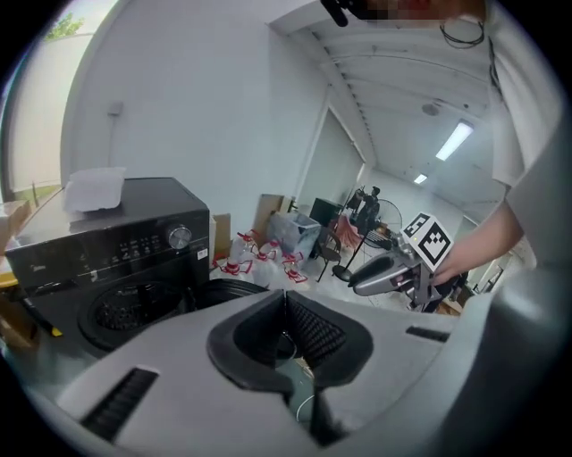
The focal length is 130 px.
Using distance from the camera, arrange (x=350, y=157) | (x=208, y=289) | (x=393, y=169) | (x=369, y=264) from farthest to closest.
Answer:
(x=393, y=169) > (x=350, y=157) > (x=208, y=289) > (x=369, y=264)

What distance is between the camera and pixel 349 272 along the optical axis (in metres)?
2.258

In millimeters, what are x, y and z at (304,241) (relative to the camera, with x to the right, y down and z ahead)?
(216, 189, 1608)

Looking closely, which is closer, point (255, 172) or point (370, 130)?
point (255, 172)

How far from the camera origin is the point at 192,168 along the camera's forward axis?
0.857 meters

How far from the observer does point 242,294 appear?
1.103 ft

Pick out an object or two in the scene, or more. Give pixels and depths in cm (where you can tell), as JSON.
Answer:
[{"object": "door", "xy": [224, 290], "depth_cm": 34.3}, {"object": "machine", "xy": [108, 260]}]

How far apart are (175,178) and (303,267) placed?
199.5 centimetres

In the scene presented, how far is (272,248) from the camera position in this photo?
137.1 centimetres

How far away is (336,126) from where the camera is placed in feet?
7.182

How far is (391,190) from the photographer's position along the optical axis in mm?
4551

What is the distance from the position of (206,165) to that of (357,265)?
307.2 cm

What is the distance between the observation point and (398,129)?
6.391 feet

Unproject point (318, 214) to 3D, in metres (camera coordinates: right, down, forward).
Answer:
(0.564, -0.197, 2.320)

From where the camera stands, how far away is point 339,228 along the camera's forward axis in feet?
9.747

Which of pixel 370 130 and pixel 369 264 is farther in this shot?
pixel 370 130

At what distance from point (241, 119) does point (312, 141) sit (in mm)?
1107

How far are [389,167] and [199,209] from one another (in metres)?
6.515
